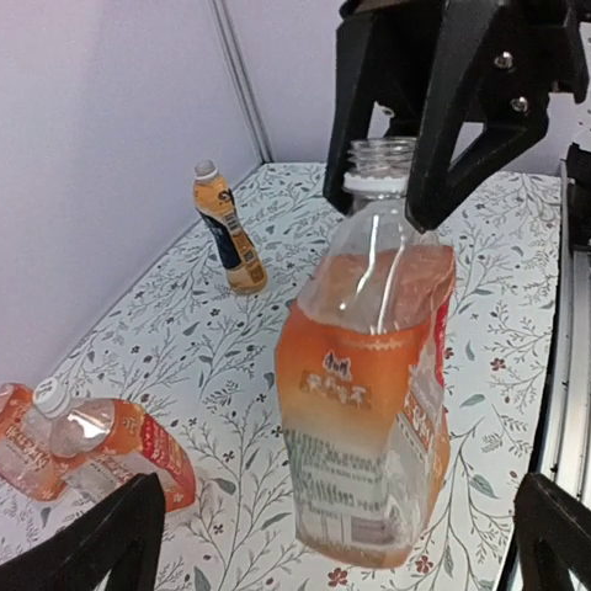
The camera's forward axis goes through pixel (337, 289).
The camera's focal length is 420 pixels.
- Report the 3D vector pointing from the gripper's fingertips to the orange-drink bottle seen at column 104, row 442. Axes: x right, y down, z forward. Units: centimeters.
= -19.6, 7.6, 20.7
